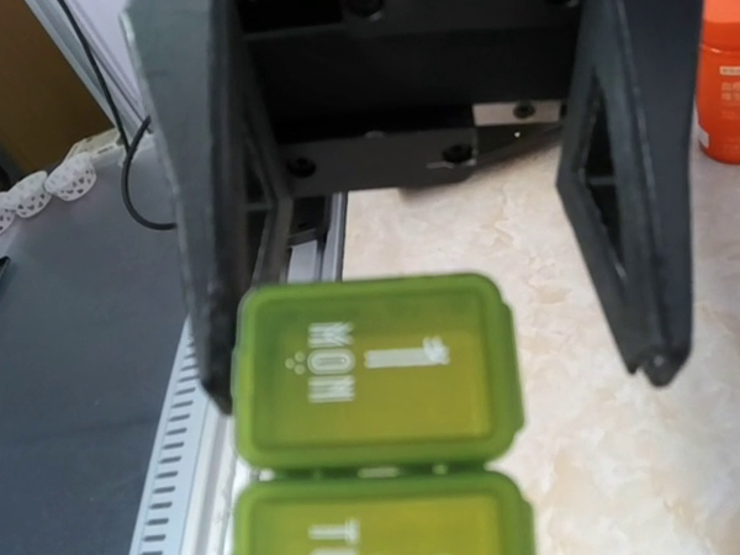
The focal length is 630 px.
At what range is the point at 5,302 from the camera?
638 mm

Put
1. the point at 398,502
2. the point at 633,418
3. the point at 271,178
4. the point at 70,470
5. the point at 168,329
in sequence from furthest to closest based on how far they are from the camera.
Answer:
the point at 168,329 > the point at 70,470 > the point at 633,418 > the point at 271,178 > the point at 398,502

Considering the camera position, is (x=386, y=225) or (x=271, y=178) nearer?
(x=271, y=178)

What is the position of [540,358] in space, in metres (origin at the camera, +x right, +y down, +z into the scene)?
(0.096, 0.045, 0.347)

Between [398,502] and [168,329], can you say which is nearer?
[398,502]

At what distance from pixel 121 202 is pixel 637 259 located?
2.201ft

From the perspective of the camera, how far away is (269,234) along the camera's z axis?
139mm

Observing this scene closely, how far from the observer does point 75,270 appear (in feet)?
2.023

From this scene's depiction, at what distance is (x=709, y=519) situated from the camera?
253 mm

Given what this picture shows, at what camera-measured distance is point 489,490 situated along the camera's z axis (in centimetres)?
7.9

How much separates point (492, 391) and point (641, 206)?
0.127ft

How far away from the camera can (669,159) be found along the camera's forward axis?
9.4 centimetres

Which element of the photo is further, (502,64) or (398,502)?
(502,64)

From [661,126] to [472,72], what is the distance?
2.11 inches

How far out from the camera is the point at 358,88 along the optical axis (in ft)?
0.464

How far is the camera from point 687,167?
9.4 cm

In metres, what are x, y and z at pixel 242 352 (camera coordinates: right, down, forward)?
(-0.019, 0.011, 0.091)

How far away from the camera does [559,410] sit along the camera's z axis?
1.052 feet

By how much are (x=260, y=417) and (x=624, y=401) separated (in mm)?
271

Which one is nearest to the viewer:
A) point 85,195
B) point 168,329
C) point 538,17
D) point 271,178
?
point 538,17

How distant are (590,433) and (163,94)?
10.74 inches

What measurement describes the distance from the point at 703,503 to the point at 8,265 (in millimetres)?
744

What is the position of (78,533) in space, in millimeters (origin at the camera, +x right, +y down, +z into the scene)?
(-196, 172, 383)
